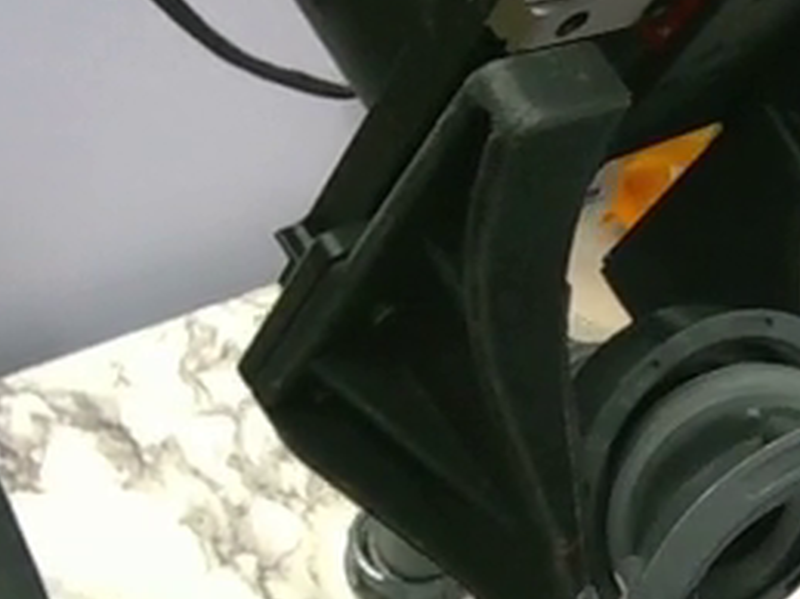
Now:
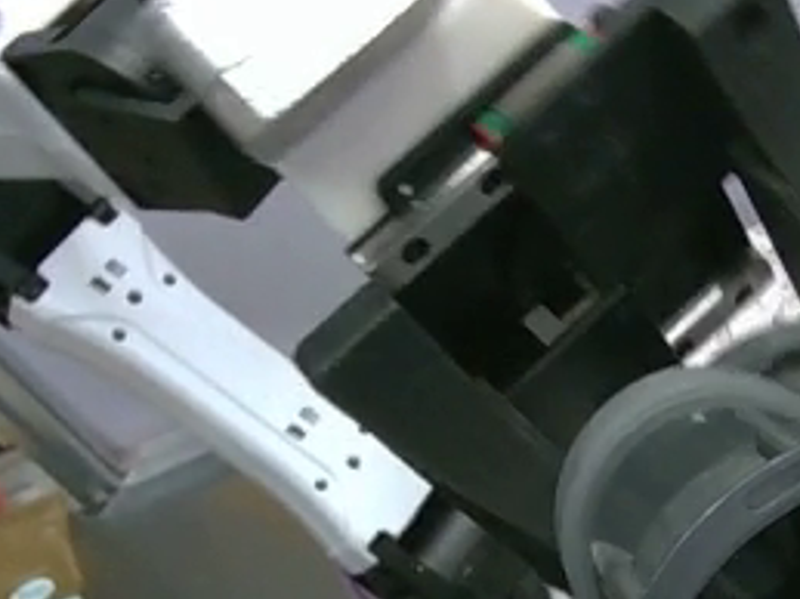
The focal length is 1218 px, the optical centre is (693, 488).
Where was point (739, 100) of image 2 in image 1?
moved
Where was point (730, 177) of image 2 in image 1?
moved
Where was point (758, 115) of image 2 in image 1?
moved
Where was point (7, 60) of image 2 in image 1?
out of view
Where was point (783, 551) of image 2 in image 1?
moved
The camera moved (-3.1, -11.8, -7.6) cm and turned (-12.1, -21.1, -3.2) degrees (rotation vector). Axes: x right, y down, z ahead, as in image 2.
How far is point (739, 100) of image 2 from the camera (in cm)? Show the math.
Same point in image 1: it moved, so can't triangulate
Depth by eye: about 23.0 cm
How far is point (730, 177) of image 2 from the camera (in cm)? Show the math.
Same point in image 1: it moved, so can't triangulate
Depth by eye: about 26.2 cm
